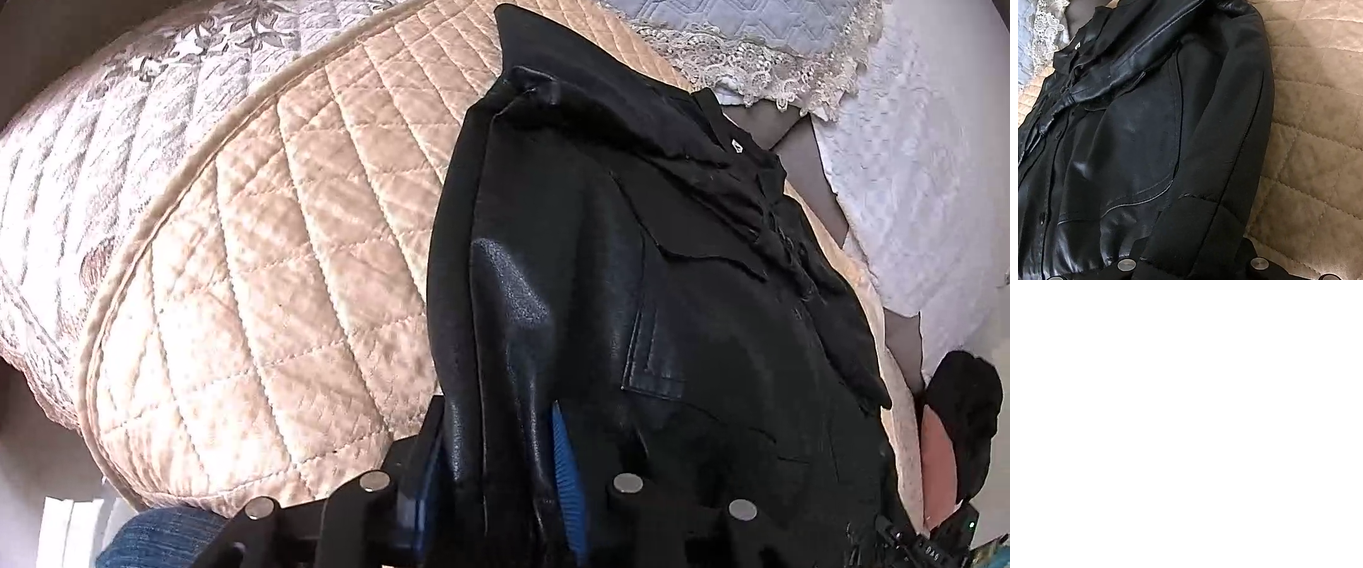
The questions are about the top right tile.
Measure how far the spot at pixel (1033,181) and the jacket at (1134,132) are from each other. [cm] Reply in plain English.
About 21.0 cm.
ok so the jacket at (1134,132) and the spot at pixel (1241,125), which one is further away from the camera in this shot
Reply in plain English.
It would be the jacket at (1134,132).
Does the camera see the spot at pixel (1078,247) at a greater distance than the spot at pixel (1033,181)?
Nope.
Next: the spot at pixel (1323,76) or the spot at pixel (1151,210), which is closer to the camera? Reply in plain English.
I'd say the spot at pixel (1323,76).
